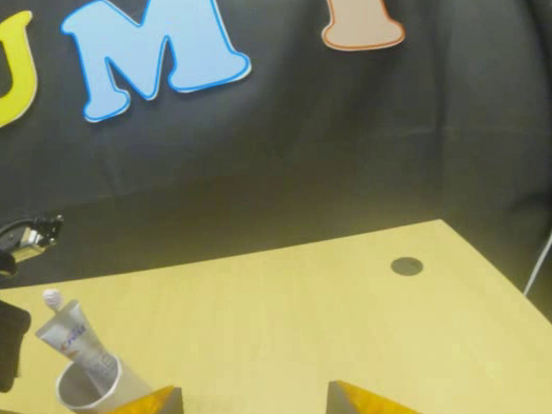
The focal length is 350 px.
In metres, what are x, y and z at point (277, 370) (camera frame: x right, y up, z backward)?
(0.005, -0.230, -0.378)

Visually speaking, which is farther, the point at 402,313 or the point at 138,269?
the point at 138,269

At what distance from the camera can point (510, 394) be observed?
25.7 cm

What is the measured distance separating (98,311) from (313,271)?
412 mm

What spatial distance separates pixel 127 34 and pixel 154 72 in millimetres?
114

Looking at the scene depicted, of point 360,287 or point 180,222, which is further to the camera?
point 180,222

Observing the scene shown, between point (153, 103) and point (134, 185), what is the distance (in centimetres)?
19.3

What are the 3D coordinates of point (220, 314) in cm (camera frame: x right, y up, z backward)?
(-8.6, -19.1, -50.3)

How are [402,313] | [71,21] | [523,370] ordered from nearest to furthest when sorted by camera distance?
[523,370], [402,313], [71,21]

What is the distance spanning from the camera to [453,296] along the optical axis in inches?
17.62

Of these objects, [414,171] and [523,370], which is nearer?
[523,370]

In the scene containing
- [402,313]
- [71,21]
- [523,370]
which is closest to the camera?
[523,370]

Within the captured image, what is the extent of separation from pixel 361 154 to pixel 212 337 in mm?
438

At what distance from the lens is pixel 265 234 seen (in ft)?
2.214

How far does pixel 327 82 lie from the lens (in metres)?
0.554

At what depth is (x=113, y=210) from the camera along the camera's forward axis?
2.184 ft

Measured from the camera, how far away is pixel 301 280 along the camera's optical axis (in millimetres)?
563

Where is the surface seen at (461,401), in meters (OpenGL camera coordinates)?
(0.213, -0.232, -0.272)

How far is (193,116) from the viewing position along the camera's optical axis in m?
0.589

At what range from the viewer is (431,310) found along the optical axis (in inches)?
16.98

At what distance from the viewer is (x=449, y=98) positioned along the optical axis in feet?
1.774

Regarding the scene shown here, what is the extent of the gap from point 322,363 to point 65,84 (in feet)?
2.442

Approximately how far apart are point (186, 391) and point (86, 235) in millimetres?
504
